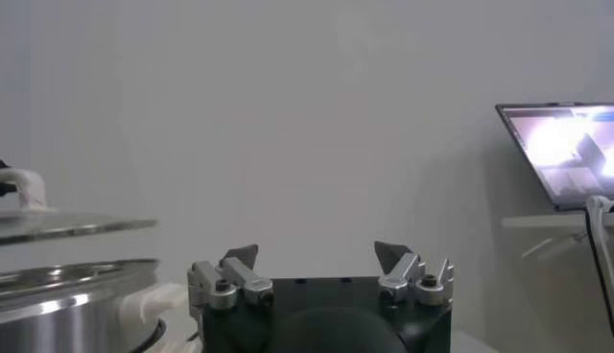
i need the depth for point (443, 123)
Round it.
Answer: 70 cm
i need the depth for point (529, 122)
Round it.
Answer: 65 cm
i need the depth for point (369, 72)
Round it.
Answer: 69 cm
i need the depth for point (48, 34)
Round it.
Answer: 63 cm
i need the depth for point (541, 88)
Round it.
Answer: 74 cm
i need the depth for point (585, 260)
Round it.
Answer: 61 cm
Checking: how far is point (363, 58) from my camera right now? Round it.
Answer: 69 cm
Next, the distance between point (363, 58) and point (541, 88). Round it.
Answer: 44 cm
